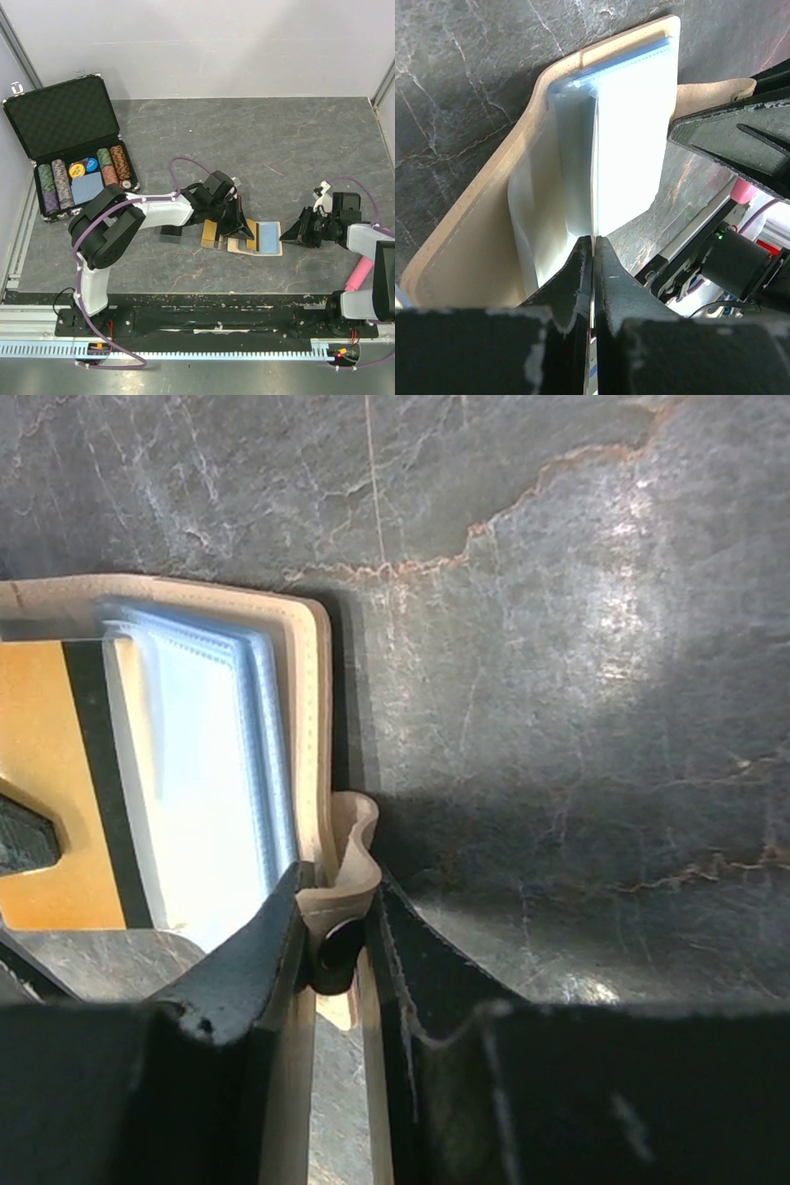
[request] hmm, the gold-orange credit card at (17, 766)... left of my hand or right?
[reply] left
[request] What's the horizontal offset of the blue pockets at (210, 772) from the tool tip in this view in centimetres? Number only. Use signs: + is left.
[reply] 3
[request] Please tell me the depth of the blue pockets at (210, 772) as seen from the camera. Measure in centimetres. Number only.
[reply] 16
